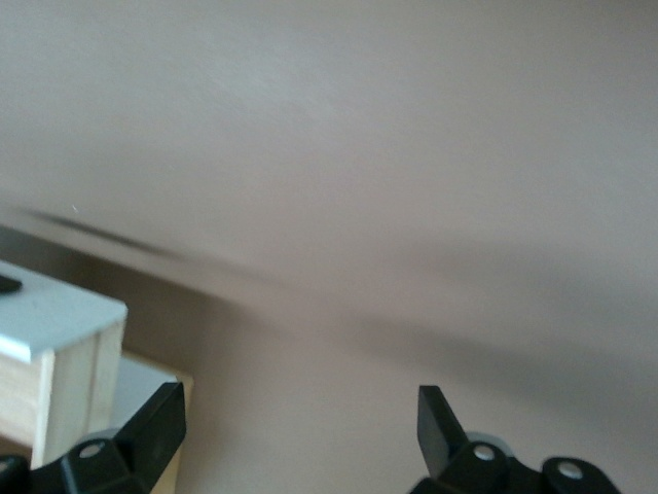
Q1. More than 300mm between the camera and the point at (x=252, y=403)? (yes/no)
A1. yes

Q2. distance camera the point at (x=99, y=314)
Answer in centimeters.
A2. 29.0cm

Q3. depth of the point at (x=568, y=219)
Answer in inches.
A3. 12.6in

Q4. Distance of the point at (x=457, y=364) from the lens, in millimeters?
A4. 363mm

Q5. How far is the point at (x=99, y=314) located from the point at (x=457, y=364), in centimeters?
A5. 30.0cm

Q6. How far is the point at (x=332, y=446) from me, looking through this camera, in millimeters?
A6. 408mm

